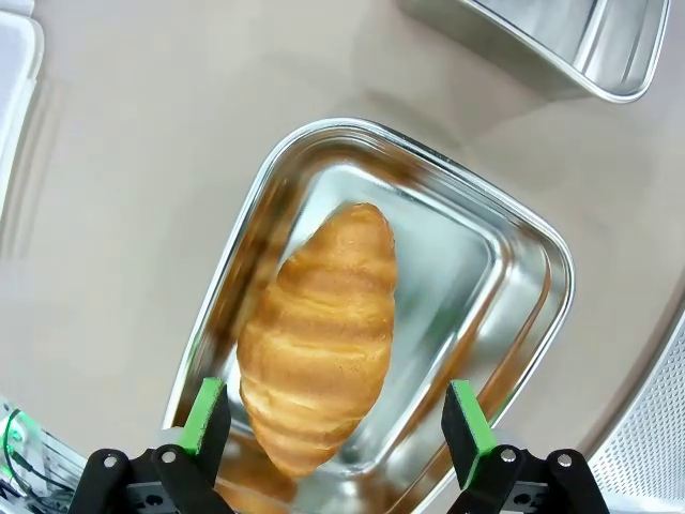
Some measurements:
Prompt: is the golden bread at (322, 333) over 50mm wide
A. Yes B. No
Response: A

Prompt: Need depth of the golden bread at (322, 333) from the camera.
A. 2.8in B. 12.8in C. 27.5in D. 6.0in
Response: D

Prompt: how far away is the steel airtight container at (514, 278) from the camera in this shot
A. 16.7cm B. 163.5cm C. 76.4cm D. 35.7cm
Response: A

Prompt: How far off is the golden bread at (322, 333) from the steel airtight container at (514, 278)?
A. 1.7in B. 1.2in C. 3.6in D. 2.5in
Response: C

